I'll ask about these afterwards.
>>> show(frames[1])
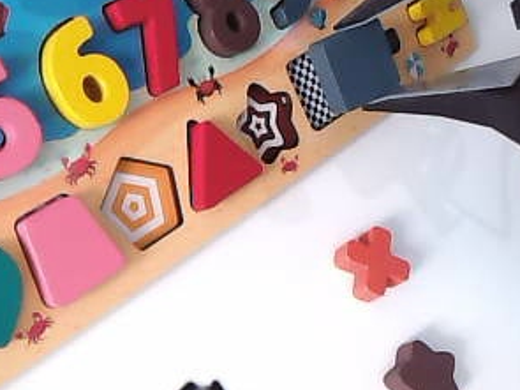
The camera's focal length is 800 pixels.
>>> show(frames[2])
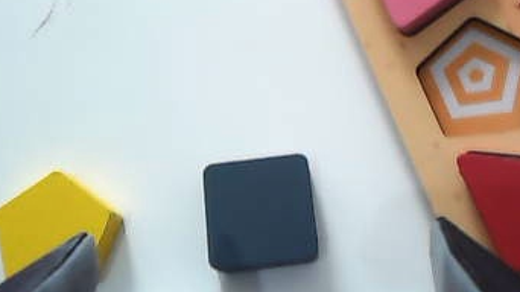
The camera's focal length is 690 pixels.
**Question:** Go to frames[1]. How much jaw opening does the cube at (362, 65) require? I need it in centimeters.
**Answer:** 3.5 cm

